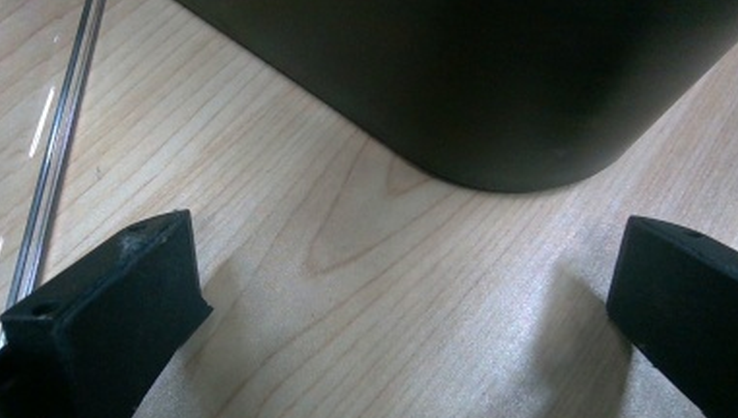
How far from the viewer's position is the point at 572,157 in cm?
9.3

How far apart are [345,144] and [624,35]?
2.66 inches

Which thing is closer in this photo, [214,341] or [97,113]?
[214,341]

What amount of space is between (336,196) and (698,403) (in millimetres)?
80

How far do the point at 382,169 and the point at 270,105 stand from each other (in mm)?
38

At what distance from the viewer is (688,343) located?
0.067 m

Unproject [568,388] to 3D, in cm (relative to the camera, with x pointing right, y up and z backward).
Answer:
(4.2, -3.8, -8.8)

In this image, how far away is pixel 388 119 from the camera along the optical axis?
10.1cm

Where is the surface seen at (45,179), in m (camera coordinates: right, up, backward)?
(-0.084, 0.008, -0.107)

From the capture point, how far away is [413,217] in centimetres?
10.4

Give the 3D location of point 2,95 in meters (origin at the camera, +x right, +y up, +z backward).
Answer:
(-0.104, 0.032, -0.118)

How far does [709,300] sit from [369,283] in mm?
62

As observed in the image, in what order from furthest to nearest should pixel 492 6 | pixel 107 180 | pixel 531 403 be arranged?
1. pixel 107 180
2. pixel 531 403
3. pixel 492 6

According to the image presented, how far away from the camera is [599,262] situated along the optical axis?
10.0cm

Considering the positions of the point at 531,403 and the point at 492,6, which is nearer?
the point at 492,6

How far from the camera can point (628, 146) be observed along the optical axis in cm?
10.4

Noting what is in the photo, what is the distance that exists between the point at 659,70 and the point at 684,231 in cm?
2.8

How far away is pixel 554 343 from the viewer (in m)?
0.092

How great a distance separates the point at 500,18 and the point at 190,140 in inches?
3.33

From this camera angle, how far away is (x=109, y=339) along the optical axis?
0.060 metres

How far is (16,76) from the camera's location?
122 mm

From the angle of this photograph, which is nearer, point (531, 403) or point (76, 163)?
point (531, 403)

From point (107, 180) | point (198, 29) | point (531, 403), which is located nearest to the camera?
point (531, 403)
